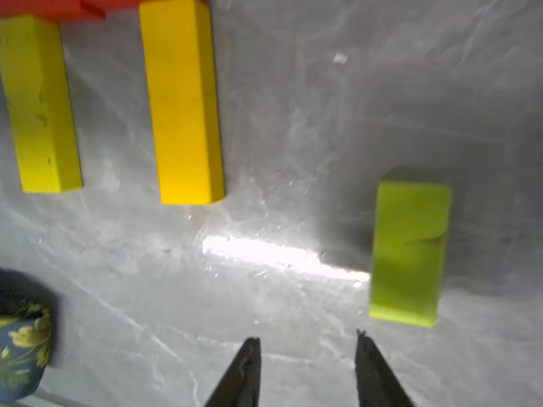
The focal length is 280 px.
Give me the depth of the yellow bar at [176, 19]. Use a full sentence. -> The range from the camera to the yellow bar at [176, 19] is 12.7 centimeters.
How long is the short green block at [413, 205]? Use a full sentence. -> End to end, the short green block at [413, 205] spans about 5.9 centimeters.
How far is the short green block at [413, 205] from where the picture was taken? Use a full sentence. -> The short green block at [413, 205] lies at roughly 11.9 centimeters from the camera.
